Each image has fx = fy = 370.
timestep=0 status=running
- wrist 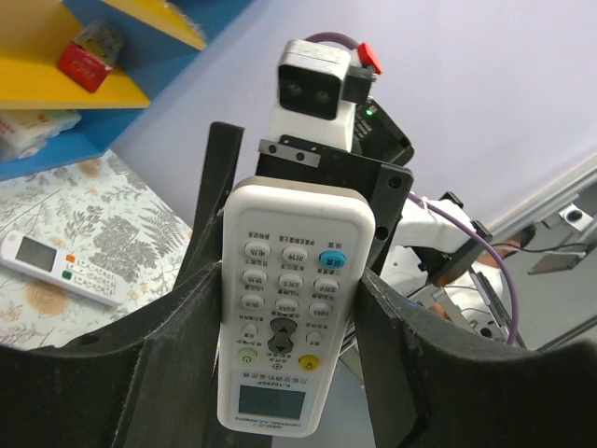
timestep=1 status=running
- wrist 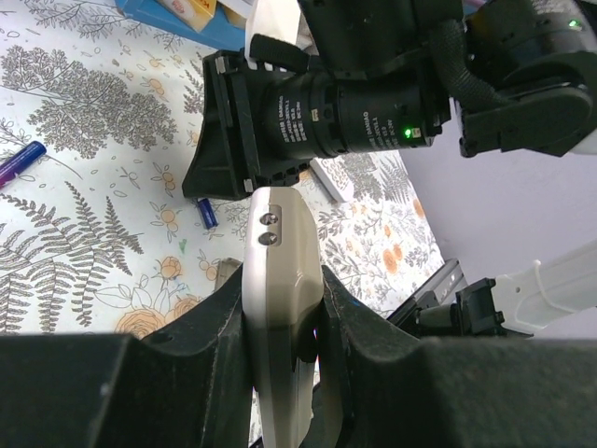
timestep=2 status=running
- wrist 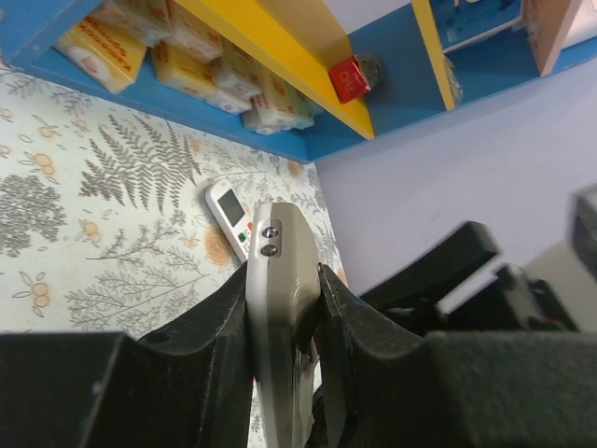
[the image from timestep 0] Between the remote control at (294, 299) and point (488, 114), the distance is 0.766 m.
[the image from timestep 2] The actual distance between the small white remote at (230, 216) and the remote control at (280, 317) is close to 0.333 m.
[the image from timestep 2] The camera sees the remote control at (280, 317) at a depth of 0.097 m.
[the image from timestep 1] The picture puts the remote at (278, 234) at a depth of 0.102 m.
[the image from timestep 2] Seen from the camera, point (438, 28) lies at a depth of 0.469 m.
